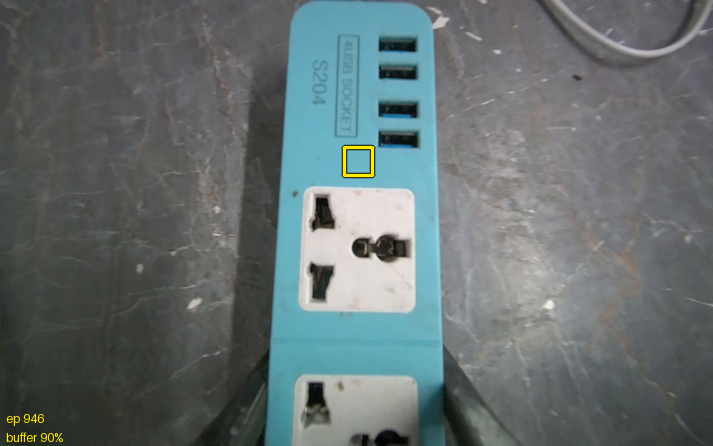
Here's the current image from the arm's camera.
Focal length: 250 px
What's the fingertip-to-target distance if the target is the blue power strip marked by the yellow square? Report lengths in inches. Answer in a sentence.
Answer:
Right now, the blue power strip marked by the yellow square is 2.7 inches from the gripper tips.
